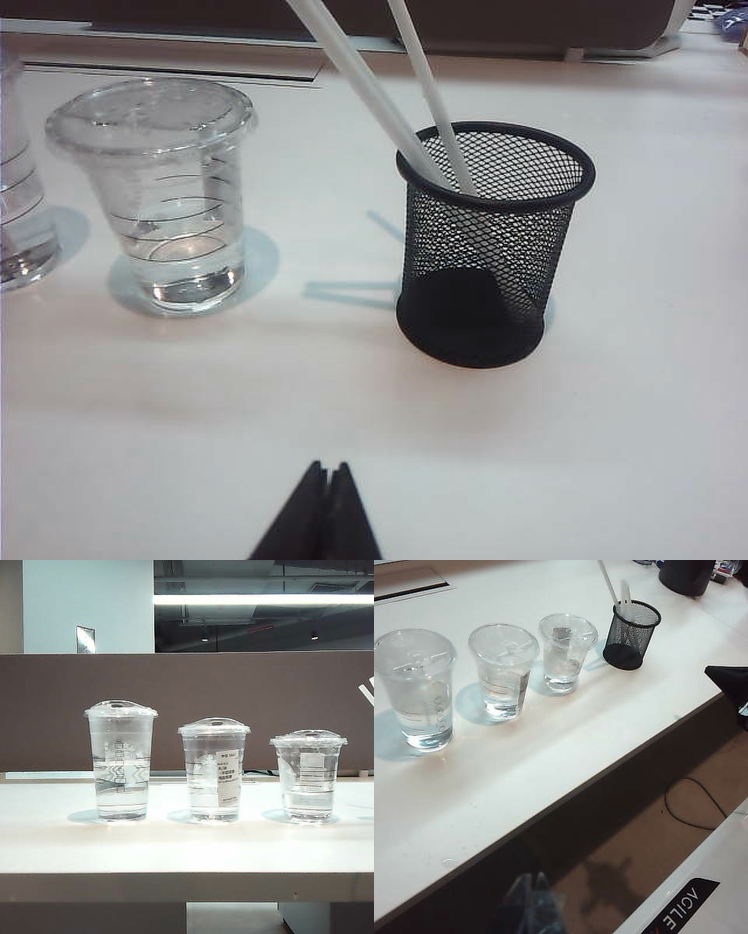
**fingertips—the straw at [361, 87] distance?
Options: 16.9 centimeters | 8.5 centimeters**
16.9 centimeters

